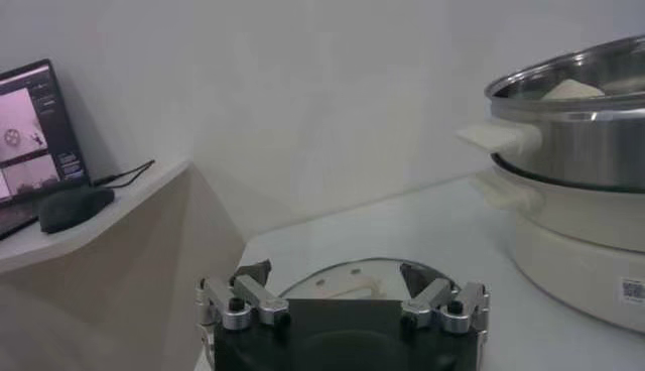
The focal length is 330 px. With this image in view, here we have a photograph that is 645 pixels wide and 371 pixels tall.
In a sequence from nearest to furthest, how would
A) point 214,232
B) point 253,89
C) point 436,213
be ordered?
point 436,213, point 253,89, point 214,232

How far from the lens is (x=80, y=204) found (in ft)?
1.398

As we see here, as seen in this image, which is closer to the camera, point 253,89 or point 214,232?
point 253,89

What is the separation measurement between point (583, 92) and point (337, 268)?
1.242ft

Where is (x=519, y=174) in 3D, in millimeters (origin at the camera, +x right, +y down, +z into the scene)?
(188, -11, 316)

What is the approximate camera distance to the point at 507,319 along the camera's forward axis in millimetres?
347

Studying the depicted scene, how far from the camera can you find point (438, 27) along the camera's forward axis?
58.6 centimetres

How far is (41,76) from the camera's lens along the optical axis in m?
0.608

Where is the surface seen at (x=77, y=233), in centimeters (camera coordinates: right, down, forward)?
(-29.1, 5.5, 38.6)

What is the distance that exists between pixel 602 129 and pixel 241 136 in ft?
1.853

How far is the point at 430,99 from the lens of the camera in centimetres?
63.0

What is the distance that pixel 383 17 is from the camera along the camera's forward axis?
1.913ft

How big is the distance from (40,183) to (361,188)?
62.8 cm

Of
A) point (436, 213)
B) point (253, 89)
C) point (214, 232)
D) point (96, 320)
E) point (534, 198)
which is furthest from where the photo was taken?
point (96, 320)

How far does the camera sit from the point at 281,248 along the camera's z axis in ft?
2.065

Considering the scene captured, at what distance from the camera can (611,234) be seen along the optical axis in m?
0.266

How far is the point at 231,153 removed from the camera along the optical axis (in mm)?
674

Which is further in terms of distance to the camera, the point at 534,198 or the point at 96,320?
the point at 96,320

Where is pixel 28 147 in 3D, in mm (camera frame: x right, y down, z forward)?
(-565, -74, 627)

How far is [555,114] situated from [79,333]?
1071 millimetres

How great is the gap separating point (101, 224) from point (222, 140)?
298mm

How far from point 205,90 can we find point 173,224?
30.2 cm

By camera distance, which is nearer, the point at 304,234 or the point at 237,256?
the point at 304,234
